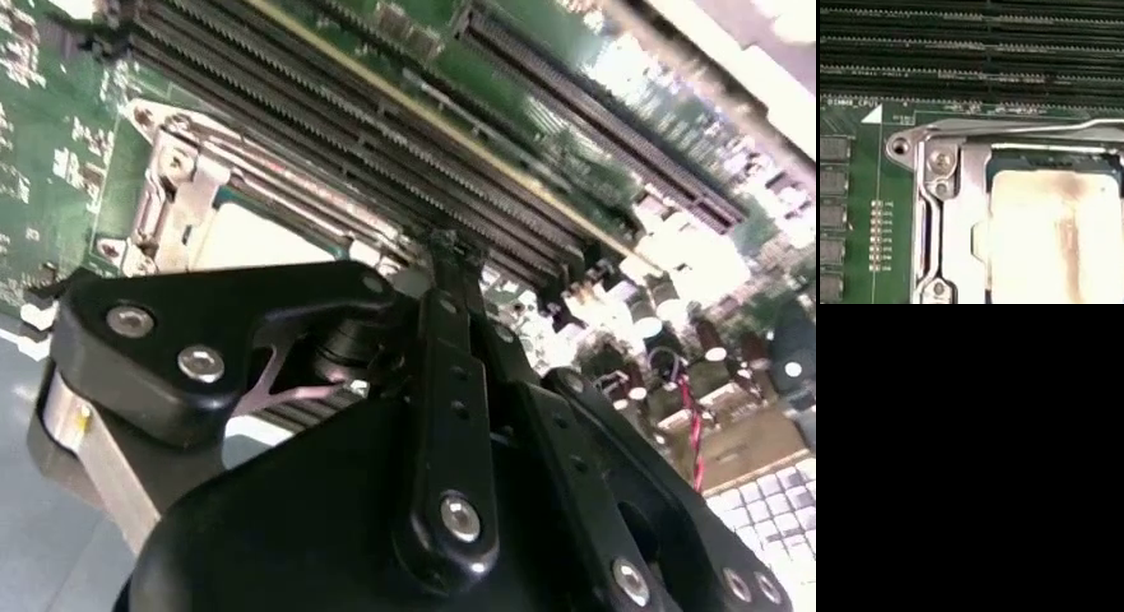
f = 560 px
> From this vantage point, how far off is the cpu cover at (947, 204)?
A: 170 millimeters
B: 343 millimeters
A
> The surface at (1106, 97) and the surface at (828, 245): which one is nearer to the camera?
A: the surface at (1106, 97)
B: the surface at (828, 245)
B
> Give me the range from the camera to the surface at (931, 13).
A: 362 millimeters
B: 185 millimeters
B
> Give me the range from the camera to the surface at (1064, 97).
A: 560 millimeters
B: 324 millimeters
C: 187 millimeters
C
> The surface at (1044, 104) to the cpu cover at (947, 204), how far?
A: 46 millimeters
B: 214 millimeters
C: 99 millimeters
D: 460 millimeters
A
